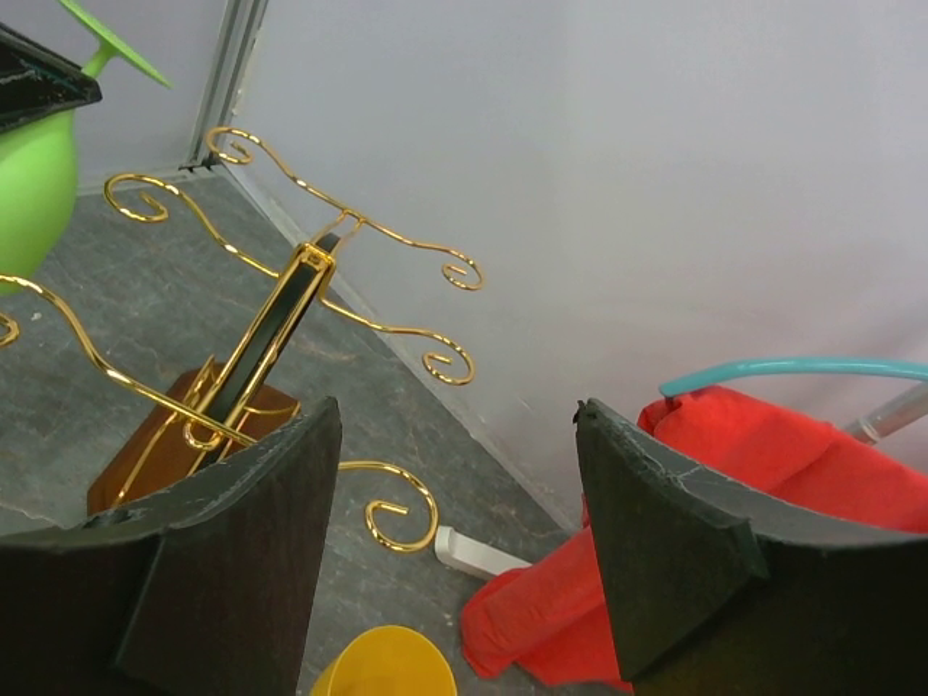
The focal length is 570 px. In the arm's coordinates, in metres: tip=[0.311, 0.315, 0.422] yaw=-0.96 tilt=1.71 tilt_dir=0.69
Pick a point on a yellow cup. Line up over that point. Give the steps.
Yellow cup: pixel (392, 660)
Where the gripper would land: below the picture
Gap right in the picture: about 0.110 m
Gap up in the picture: about 0.042 m
Picture right, in the arm's axes = (cos(yaw), sin(yaw)) = (cos(-0.96), sin(-0.96)) = (0.574, -0.819)
Picture up, in the arm's axes = (-sin(yaw), cos(yaw)) = (0.819, 0.574)
Move = gap right * picture right + gap up * picture up = 0.110 * (0.574, -0.819) + 0.042 * (0.819, 0.574) = (0.098, -0.066) m
New position = tip + move = (0.311, 0.315) + (0.098, -0.066) = (0.409, 0.249) m
Length of the move = sqrt(0.098^2 + (-0.066)^2) = 0.118 m
Lined up already (within 0.02 m)? 0.118 >= 0.02, so no
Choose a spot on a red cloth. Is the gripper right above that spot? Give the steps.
Red cloth: pixel (540, 616)
Where the gripper would land: below the picture
Gap right in the picture: about 0.235 m
Gap up in the picture: about 0.095 m
Picture right, in the arm's axes = (cos(yaw), sin(yaw)) = (cos(-0.96), sin(-0.96)) = (0.574, -0.819)
Picture up, in the arm's axes = (-sin(yaw), cos(yaw)) = (0.819, 0.574)
Move = gap right * picture right + gap up * picture up = 0.235 * (0.574, -0.819) + 0.095 * (0.819, 0.574) = (0.213, -0.138) m
New position = tip + move = (0.311, 0.315) + (0.213, -0.138) = (0.524, 0.177) m
Length of the move = sqrt(0.213^2 + (-0.138)^2) = 0.254 m
Lined up (within 0.02 m)? 0.254 >= 0.02, so no
